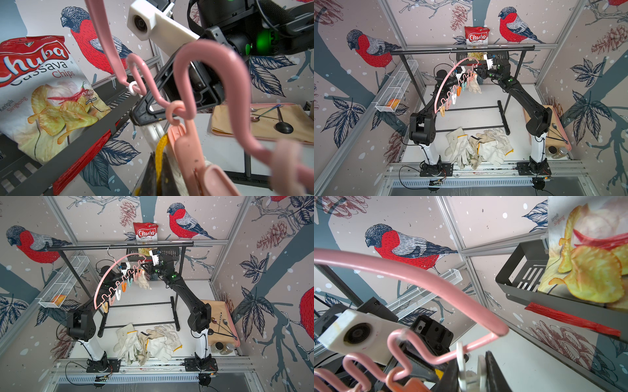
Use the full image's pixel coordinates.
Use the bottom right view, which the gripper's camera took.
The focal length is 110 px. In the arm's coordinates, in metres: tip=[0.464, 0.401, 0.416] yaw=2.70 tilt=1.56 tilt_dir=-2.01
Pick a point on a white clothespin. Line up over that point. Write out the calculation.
White clothespin: pixel (462, 358)
Going straight down, the gripper lands at: (472, 355)
Offset right in the picture ≈ 0.000 m
Offset up in the picture ≈ -0.016 m
Picture right, in the arm's axes = (cos(yaw), sin(yaw)) = (cos(2.70), sin(2.70)) = (-0.904, 0.427)
Picture up, in the arm's axes = (-sin(yaw), cos(yaw)) = (-0.427, -0.904)
Move = offset right × picture right + offset up × picture up = 0.000 × (-0.904, 0.427) + (-0.016) × (-0.427, -0.904) = (0.007, 0.014) m
New position = tip + move = (0.464, 0.401) + (0.007, 0.014) = (0.471, 0.415) m
Length of the move = √(0.007² + 0.014²) = 0.016 m
Lined up already (within 0.02 m)? 0.016 < 0.02, so yes
